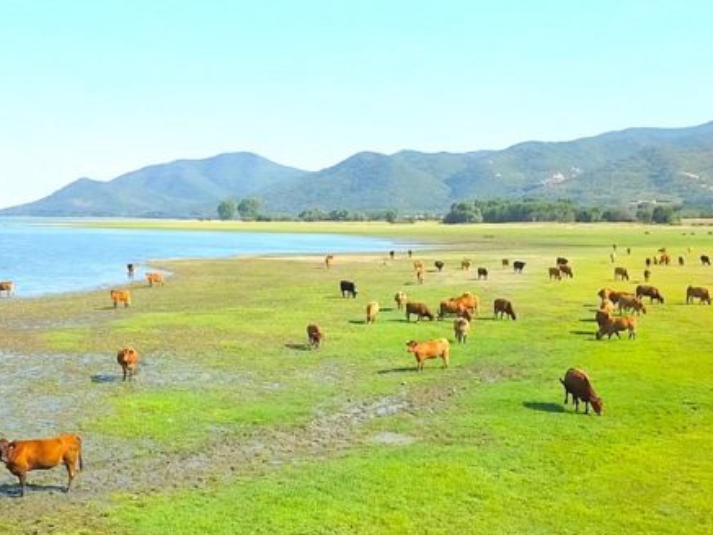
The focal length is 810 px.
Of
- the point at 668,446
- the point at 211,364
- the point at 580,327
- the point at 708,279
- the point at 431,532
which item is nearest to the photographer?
the point at 431,532

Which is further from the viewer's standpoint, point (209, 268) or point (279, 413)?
point (209, 268)

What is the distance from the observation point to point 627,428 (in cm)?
1901

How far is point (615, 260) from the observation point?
2962 inches

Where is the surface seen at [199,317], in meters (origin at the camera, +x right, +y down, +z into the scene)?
(-7.46, 2.37, 38.26)

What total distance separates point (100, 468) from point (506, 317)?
24424 mm

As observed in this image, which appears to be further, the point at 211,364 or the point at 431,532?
the point at 211,364

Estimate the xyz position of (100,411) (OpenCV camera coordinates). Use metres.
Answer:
(-6.55, 3.70, 20.46)

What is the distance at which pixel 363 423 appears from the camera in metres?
19.6

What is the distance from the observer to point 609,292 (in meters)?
40.1

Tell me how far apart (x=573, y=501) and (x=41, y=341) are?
76.1 feet

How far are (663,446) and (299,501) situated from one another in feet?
27.1

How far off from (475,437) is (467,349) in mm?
10962

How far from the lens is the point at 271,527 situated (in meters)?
13.2

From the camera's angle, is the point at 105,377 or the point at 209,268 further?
the point at 209,268

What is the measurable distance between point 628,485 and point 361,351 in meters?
14.5

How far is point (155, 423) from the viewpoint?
19.4m

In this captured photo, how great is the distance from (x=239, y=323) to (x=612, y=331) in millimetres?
15635

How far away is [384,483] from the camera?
15172mm

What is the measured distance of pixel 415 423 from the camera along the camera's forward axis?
19.6m

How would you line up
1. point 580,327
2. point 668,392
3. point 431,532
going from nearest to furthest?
point 431,532, point 668,392, point 580,327

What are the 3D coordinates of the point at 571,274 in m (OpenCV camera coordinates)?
(14.85, 0.51, 56.83)

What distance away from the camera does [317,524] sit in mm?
13335
